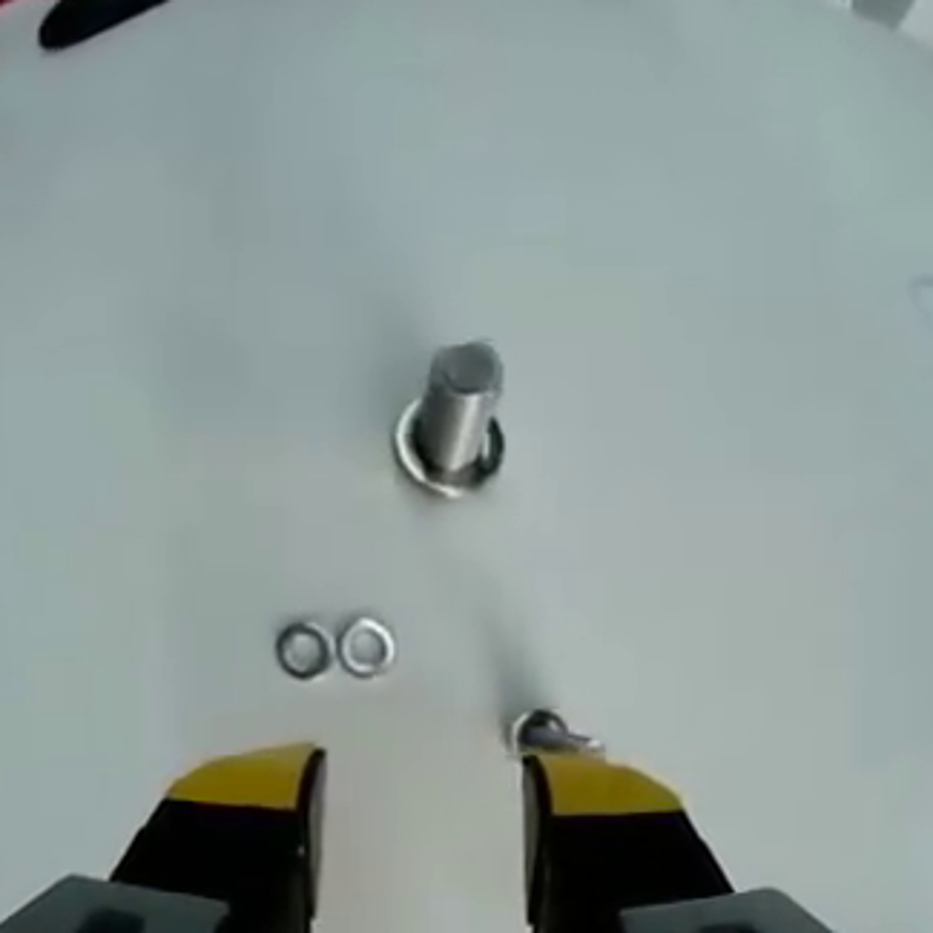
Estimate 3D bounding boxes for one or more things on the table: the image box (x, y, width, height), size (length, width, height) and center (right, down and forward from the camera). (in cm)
1. metal bolt: [396, 342, 106, 155]; [3.4, 2.5, 6.7]; [-0.4, -1.0, 18.1] cm

